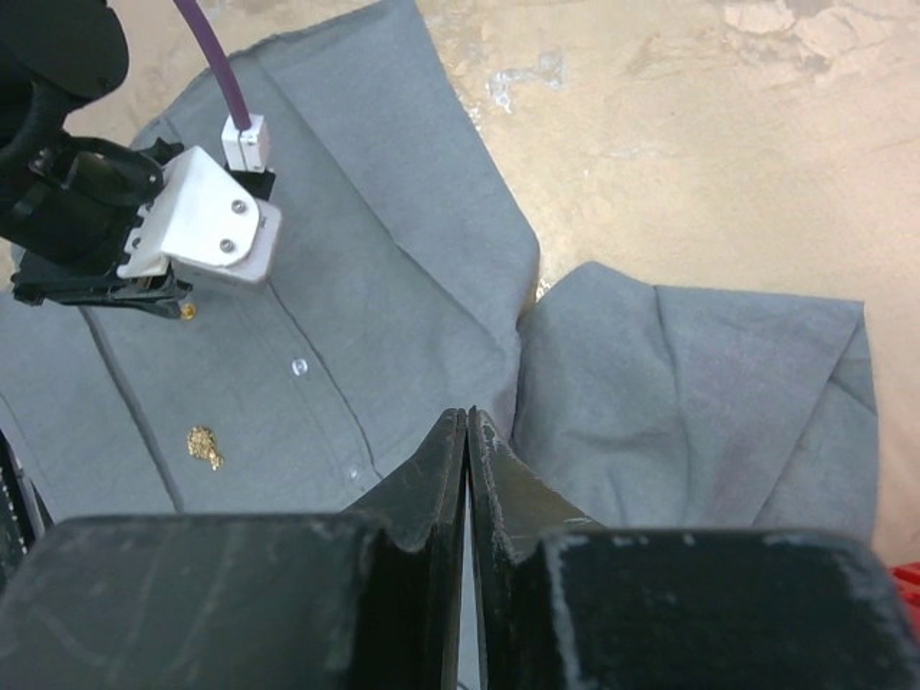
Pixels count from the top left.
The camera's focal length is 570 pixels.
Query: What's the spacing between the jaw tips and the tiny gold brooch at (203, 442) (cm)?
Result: 31.0 centimeters
